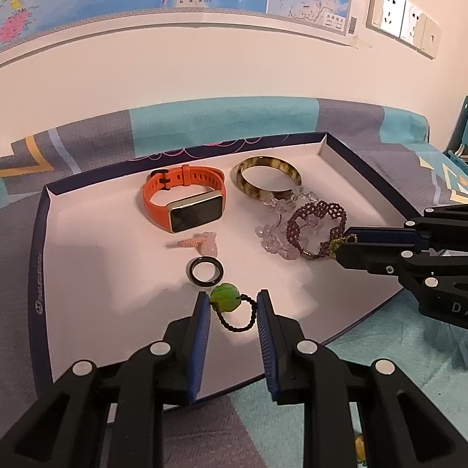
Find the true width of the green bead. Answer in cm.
It's about 1.5 centimetres across.
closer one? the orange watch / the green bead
I'd say the green bead.
